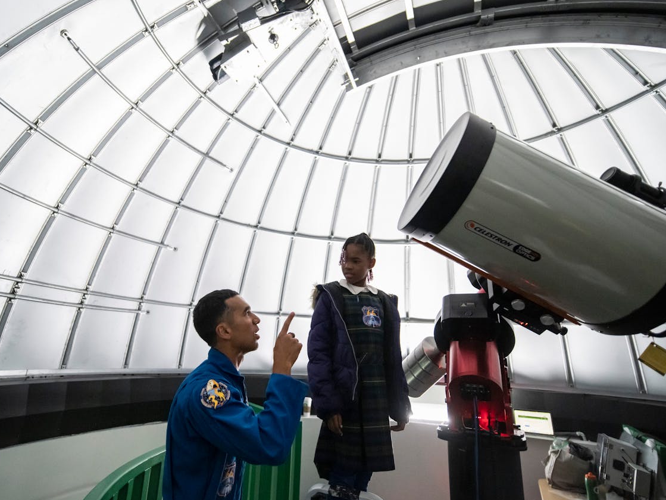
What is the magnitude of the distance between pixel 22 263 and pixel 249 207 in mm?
4559

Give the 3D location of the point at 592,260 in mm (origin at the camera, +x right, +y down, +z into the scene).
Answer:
(1639, 61, 2662)

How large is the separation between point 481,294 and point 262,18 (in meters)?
5.34

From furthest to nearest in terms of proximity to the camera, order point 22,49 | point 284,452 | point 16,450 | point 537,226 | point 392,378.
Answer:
point 22,49 > point 16,450 > point 392,378 > point 537,226 > point 284,452

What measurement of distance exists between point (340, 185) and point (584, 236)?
23.5 ft

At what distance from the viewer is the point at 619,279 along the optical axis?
2700 mm

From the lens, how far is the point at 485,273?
3.05 meters

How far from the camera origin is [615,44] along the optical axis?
5.54 metres

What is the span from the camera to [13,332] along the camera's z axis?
6.68m

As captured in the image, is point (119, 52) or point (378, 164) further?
point (378, 164)

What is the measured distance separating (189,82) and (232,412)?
265 inches

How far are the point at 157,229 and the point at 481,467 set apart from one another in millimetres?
7612

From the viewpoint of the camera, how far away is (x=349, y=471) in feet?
10.0

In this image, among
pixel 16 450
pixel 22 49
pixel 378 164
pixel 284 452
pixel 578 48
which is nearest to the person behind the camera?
pixel 284 452

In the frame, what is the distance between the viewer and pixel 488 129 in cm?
281

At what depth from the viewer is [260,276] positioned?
954 centimetres

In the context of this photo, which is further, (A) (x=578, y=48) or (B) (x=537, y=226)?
(A) (x=578, y=48)

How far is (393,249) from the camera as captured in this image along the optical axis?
982 cm

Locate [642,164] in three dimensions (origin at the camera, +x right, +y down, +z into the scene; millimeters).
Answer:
(5589, -1571, 7653)

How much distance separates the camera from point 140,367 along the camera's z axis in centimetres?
837

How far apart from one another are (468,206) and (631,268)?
1079mm

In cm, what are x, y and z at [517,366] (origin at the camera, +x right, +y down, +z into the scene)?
(405, 256, 917)
